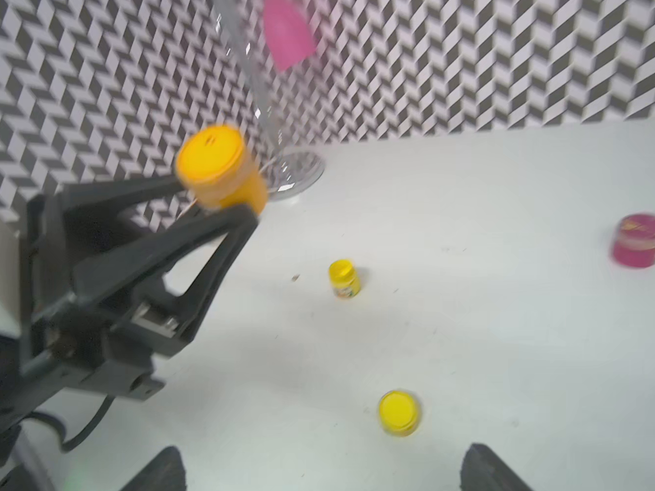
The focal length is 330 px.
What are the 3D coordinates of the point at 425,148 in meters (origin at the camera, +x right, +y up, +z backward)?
(0.176, 0.161, -0.623)

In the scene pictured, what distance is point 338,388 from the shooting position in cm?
30.2

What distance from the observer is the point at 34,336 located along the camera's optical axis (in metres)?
0.126

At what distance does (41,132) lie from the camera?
494mm

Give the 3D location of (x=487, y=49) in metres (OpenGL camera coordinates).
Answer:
(0.237, 0.272, -0.533)

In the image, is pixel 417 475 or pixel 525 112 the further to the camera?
pixel 525 112

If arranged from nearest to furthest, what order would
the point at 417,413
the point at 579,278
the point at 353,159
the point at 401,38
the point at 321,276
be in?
the point at 417,413 < the point at 579,278 < the point at 321,276 < the point at 401,38 < the point at 353,159

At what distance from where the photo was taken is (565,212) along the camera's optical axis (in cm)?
39.5

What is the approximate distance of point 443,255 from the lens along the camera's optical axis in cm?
39.6

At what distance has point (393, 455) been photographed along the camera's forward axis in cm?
24.8

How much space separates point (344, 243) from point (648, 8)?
1.422 feet

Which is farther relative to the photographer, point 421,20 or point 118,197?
point 421,20

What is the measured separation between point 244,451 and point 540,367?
0.852 ft

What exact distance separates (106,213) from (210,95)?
0.644 m

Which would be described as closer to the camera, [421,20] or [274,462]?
[274,462]

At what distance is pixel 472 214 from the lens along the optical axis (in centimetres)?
43.9

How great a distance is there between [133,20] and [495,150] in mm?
650

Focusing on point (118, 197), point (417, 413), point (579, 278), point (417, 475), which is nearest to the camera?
point (118, 197)

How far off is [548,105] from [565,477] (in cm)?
49.7

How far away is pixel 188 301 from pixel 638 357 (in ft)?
1.056

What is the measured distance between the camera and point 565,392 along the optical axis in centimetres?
25.0

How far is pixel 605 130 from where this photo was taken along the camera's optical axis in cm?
49.7

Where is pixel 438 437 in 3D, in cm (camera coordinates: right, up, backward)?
(8.5, -13.9, -24.9)
